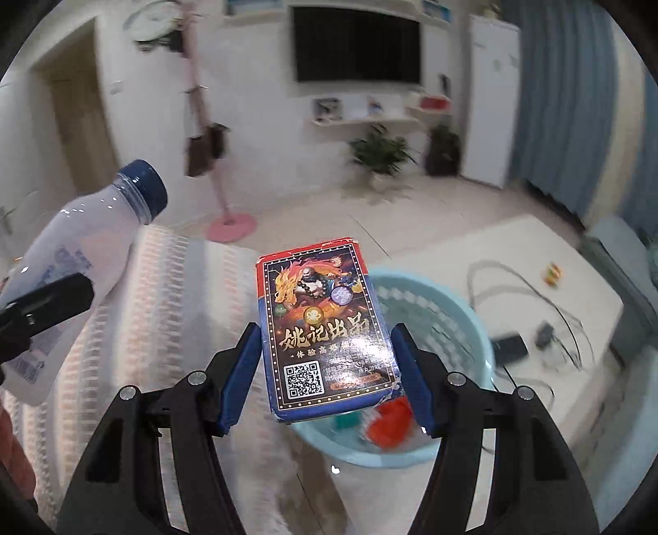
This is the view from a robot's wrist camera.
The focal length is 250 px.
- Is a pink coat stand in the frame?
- yes
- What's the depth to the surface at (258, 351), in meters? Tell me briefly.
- I'd estimate 0.11 metres.
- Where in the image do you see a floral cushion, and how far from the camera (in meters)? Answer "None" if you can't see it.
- None
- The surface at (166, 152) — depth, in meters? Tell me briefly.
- I'd estimate 1.36 metres.
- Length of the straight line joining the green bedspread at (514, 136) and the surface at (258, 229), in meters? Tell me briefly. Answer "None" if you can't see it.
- None
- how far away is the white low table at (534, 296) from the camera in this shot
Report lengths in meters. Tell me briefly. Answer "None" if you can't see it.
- Its depth is about 0.60 metres.
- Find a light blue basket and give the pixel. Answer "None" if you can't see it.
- (435, 312)
